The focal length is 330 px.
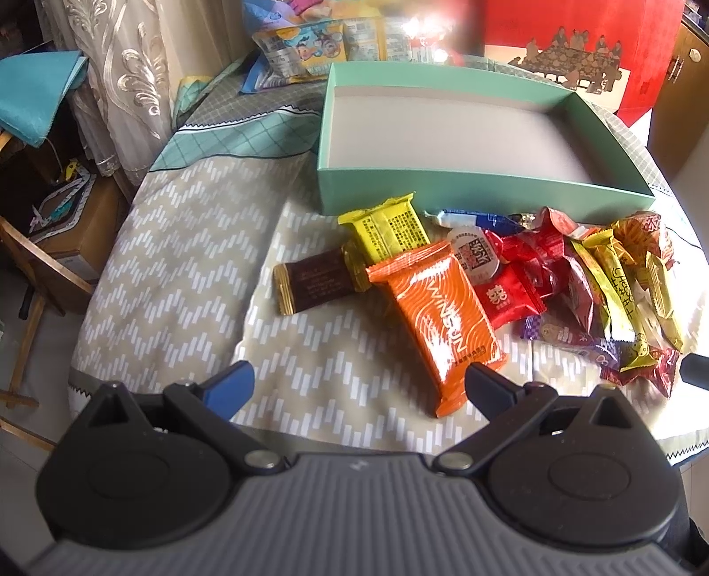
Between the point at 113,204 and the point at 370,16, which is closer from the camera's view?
the point at 370,16

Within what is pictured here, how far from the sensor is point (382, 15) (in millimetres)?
365

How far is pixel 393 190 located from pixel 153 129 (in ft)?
1.615

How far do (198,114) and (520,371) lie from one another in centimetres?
55.5

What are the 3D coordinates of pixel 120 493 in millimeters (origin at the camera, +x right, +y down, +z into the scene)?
(-44, 39, 40)

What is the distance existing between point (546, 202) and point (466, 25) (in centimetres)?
38.8

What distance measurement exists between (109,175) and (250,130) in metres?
0.480

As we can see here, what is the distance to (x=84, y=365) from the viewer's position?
23.8 cm

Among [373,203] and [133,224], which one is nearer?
[373,203]

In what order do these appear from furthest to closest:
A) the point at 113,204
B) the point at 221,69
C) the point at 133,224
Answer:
the point at 113,204 > the point at 221,69 > the point at 133,224

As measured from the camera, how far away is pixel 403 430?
207mm

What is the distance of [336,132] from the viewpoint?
369 millimetres

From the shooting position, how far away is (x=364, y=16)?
36.4 cm

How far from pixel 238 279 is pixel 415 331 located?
0.529 feet

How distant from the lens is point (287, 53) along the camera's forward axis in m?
0.404

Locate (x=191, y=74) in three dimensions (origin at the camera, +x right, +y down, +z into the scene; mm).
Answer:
(-317, -402, 477)

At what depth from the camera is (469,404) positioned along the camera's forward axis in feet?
0.706

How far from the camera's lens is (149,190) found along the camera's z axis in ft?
1.183

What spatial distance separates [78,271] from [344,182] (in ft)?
2.391

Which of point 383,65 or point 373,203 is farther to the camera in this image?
point 383,65

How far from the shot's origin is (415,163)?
339 mm

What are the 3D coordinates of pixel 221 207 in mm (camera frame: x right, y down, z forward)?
(-144, -81, 321)

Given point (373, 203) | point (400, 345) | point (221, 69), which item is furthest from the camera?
point (221, 69)
